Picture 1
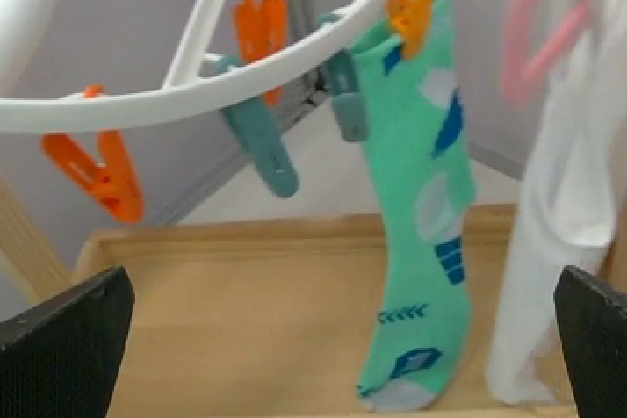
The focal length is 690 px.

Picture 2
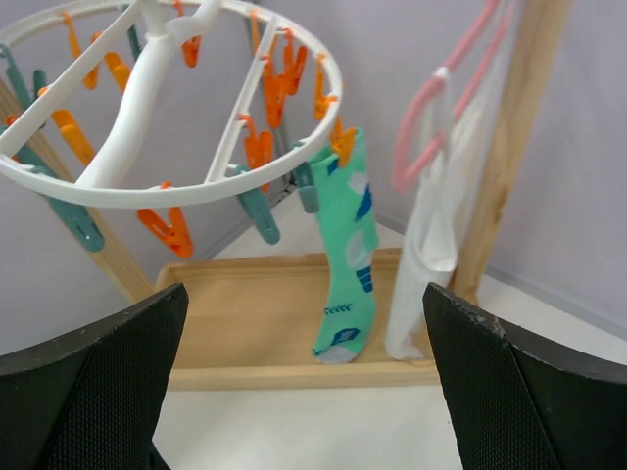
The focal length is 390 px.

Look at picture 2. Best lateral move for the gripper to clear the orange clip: right.
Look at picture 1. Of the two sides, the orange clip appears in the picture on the left.
